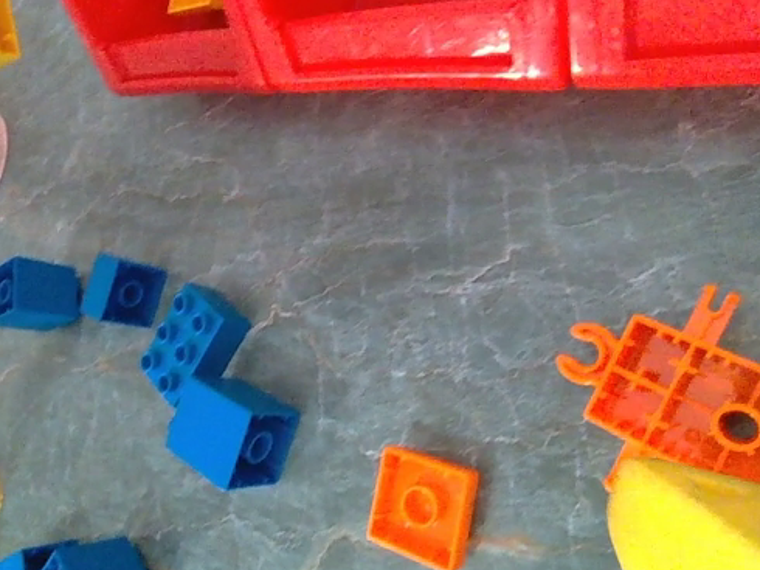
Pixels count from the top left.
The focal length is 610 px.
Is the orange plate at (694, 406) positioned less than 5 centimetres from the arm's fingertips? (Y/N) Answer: N
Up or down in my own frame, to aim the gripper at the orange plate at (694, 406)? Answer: down
